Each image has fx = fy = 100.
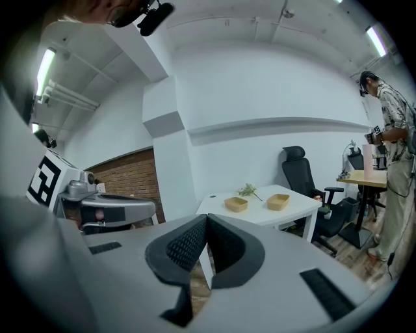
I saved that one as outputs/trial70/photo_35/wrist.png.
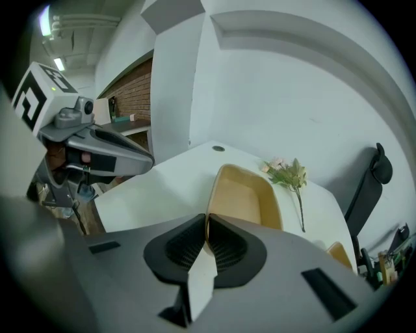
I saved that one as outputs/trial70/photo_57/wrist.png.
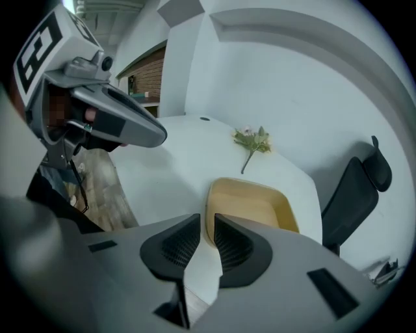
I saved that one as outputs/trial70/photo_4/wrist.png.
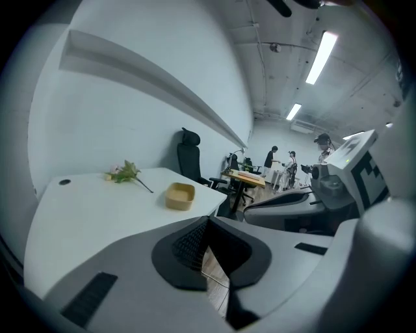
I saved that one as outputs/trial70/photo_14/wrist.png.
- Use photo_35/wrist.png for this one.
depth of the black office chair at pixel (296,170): 86cm
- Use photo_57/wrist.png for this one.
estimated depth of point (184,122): 50cm
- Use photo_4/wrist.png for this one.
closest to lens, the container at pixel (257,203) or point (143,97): The container at pixel (257,203)
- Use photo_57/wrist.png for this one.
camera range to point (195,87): 40cm
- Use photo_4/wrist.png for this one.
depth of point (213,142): 37cm
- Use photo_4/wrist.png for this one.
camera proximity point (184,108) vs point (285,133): Point (285,133)
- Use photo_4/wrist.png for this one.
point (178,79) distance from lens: 55cm
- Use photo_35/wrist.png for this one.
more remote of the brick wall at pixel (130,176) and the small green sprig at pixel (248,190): The brick wall
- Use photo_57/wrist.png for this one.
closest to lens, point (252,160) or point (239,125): Point (252,160)
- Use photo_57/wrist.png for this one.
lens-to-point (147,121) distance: 99cm
